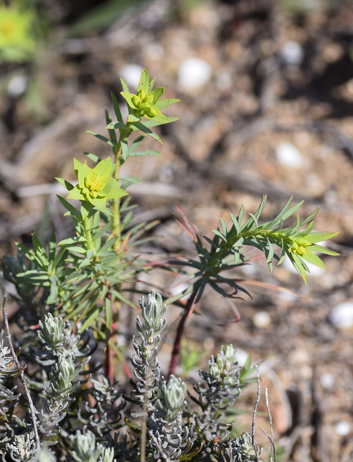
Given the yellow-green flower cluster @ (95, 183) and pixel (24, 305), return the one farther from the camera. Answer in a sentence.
The farther one is pixel (24, 305).

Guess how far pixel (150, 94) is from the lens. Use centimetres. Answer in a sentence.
That's 21.5 centimeters.

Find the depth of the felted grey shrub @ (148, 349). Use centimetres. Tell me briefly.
Around 21.9 centimeters.

